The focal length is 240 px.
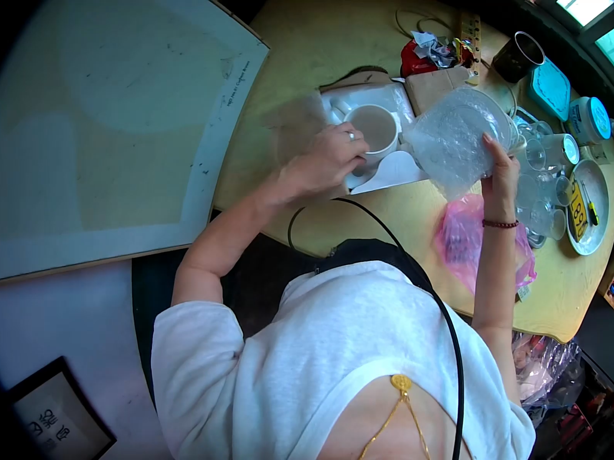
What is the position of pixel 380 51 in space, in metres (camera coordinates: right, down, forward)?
(0.179, -0.468, 0.466)

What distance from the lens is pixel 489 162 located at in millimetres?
251

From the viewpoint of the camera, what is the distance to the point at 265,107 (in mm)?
553

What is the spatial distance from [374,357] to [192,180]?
1.779 ft

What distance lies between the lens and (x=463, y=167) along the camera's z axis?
0.900 ft

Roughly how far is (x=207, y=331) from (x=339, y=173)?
23.6 centimetres

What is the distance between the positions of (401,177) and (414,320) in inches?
8.08

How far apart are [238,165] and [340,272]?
41.0 centimetres

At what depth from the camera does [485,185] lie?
0.892 ft

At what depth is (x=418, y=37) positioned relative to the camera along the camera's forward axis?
267mm

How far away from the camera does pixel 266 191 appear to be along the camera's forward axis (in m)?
0.29

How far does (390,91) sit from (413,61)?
8.5 cm

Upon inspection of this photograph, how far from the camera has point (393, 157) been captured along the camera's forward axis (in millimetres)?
312

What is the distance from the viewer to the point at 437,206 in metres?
0.50

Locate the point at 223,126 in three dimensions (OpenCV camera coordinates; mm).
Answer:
(-217, -259, 533)

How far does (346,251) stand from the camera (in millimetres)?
416

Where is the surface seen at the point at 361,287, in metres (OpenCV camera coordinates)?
(0.057, 0.061, 0.242)

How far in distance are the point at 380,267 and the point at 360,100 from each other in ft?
0.90
